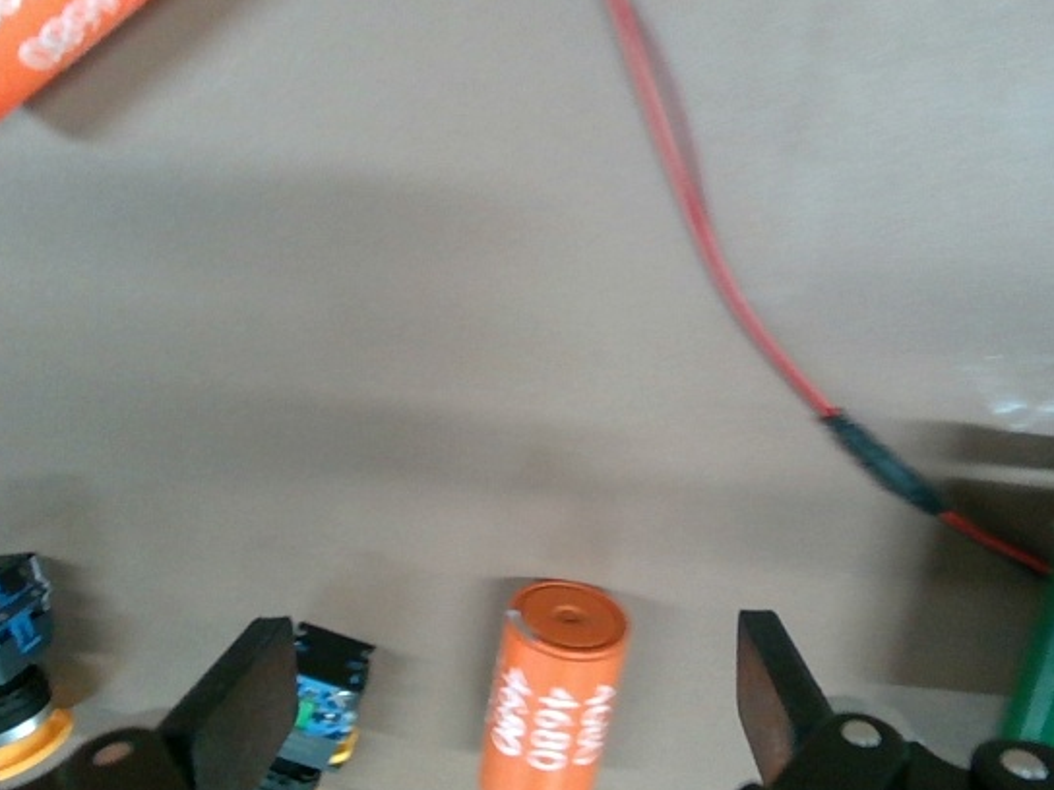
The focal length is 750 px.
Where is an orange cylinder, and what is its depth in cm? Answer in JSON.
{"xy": [564, 638], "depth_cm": 26.6}
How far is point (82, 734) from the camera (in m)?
0.316
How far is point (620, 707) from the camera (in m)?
0.315
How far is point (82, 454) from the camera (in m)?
0.282
